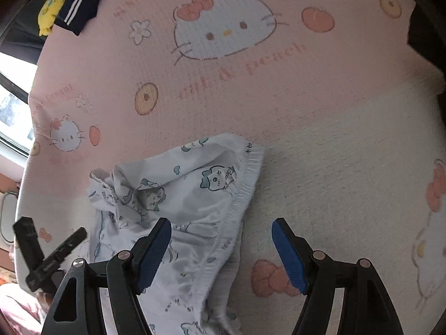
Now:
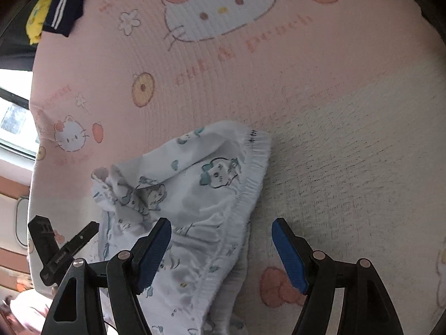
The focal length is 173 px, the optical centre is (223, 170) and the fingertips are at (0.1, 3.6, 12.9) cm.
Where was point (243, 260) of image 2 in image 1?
[236, 254]
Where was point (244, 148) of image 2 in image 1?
[240, 158]
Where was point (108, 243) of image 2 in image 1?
[100, 243]
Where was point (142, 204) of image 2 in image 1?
[140, 205]
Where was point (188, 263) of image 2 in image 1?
[187, 256]
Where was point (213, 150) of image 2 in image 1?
[213, 158]
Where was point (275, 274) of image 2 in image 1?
[265, 266]
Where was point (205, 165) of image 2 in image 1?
[205, 171]
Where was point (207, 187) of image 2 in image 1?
[206, 190]
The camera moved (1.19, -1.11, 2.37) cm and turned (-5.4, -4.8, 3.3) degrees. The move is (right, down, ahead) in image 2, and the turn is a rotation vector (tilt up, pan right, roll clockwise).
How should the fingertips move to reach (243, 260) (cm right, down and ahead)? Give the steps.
In image 1: (236, 254)
Lens distortion: noticeable, but triangulation still works here
Without the rotation = (236, 254) rotated by (5.4, 4.8, -3.3) degrees = (254, 234)
Shift in y = 234 - 260 = -26 px
Pixels from centre = 234 - 170 = 64 px
Depth = (focal length * move down - pixels from centre * move ahead) / shift = (173 * (-1.11) - 64 * 2.37) / (-26) = (-192.03 - 151.68) / (-26) = -343.71 / (-26) = 13.2 cm
Right of the camera ≈ 1.7 cm
Down from the camera ≈ 7.6 cm
Offset = (right, down, depth) - fingertips = (1.7, 7.6, 13.2) - (0.1, 3.6, 12.9) = (1.6, 4.0, 0.3) cm
Between the fingers? no
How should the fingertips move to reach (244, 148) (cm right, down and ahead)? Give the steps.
In image 1: (240, 158)
Lens distortion: small
Without the rotation = (240, 158) rotated by (5.4, 4.8, -3.3) degrees = (254, 140)
Shift in x = 254 - 244 = 10 px
Pixels from centre = 254 - 223 = 31 px
Depth = (focal length * move right - pixels from centre * move ahead) / shift = (173 * 1.19 - 31 * 2.37) / 10 = (205.87 - 73.47) / 10 = 132.4 / 10 = 13.2 cm
Right of the camera = (x - centre x) * depth / focal length = (244 - 223) * 13.2 / 173 = 1.6 cm
Down from the camera = (y - centre y) * depth / focal length = (148 - 170) * 13.2 / 173 = -1.7 cm
Offset = (right, down, depth) - fingertips = (1.6, -1.7, 13.2) - (0.1, 3.6, 12.9) = (1.5, -5.3, 0.3) cm
Between the fingers? no
